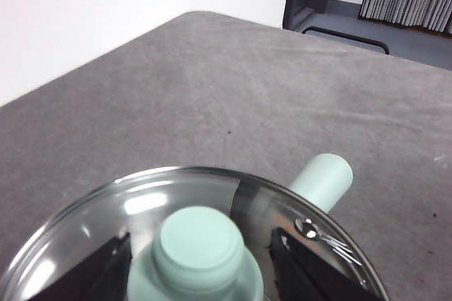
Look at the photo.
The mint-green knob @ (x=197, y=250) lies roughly 0.6 centimeters from the fingertips.
